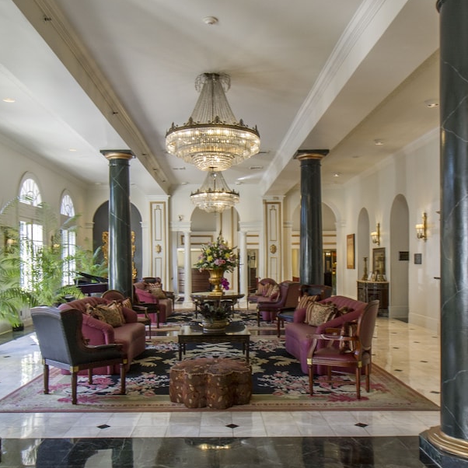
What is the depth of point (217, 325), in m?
7.074
